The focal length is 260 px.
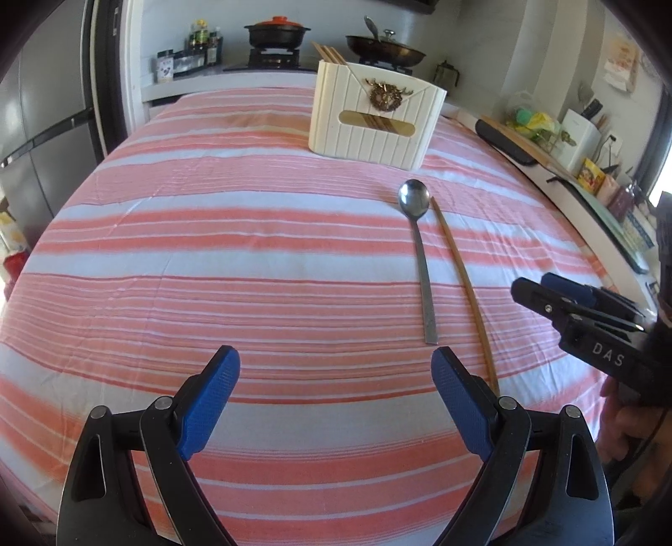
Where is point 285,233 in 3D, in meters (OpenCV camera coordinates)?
(-0.039, -0.036, 0.203)

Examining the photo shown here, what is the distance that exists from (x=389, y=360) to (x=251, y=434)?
8.9 centimetres

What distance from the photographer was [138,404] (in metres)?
0.100

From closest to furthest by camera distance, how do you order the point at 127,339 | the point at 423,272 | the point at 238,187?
1. the point at 127,339
2. the point at 423,272
3. the point at 238,187

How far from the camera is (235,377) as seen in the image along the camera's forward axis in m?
0.105

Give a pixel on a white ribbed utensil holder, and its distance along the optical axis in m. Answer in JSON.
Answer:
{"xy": [373, 122], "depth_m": 0.273}

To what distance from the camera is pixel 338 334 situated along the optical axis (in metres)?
0.154

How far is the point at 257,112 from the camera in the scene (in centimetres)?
40.2

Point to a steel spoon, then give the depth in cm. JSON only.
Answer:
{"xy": [420, 252], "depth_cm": 21.2}

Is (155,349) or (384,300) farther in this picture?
(384,300)

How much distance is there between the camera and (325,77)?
232mm

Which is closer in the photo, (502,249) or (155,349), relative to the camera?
(155,349)

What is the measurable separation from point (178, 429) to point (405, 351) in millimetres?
131

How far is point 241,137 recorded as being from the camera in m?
0.314

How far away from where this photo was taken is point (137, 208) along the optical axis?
7.72 inches

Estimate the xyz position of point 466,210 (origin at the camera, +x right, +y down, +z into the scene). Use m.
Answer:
(0.165, -0.084, 0.285)

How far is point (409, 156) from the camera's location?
305mm

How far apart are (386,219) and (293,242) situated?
9.3cm

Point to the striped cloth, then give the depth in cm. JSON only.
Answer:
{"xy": [210, 252], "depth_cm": 17.8}

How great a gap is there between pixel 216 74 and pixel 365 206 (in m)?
0.677
